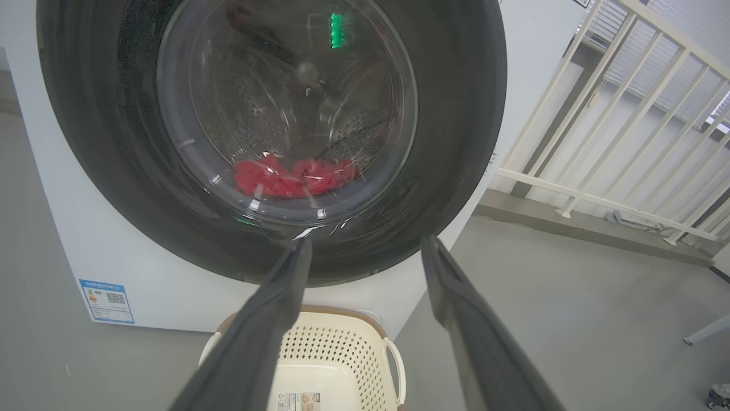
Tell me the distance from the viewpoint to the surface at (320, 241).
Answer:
398 mm
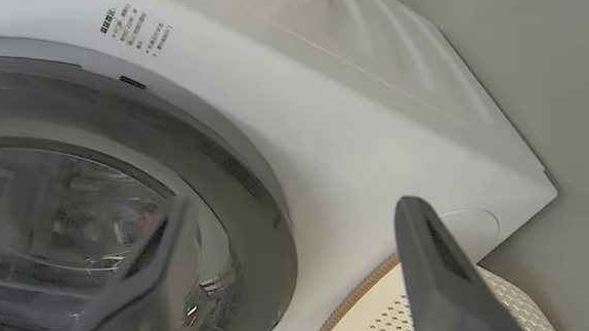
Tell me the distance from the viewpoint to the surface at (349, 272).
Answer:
591 mm
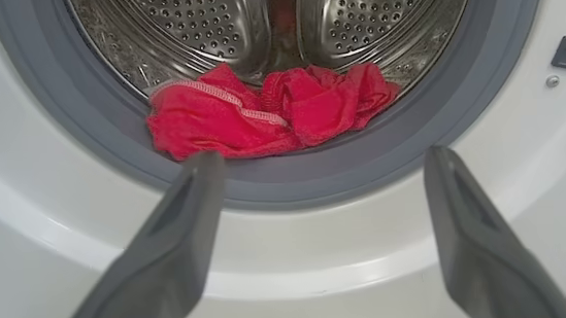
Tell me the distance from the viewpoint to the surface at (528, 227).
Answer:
379 mm
